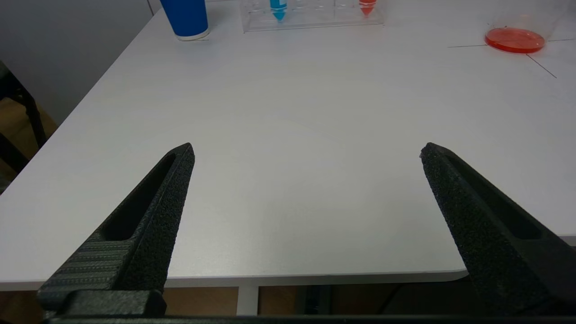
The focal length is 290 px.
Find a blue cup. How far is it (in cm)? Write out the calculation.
Position in the image: (186, 15)
Edge pixels: (169, 20), (206, 17)
Size in pixels = √((206 − 169)² + (20 − 17)²) = 37 px
True size ≈ 6.1 cm
Depth = focal length × true size ÷ size in pixels = 290 × 6.1 ÷ 37 = 47.8 cm
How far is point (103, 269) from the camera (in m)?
0.066
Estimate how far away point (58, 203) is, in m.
0.265
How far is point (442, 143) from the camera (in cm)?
28.5
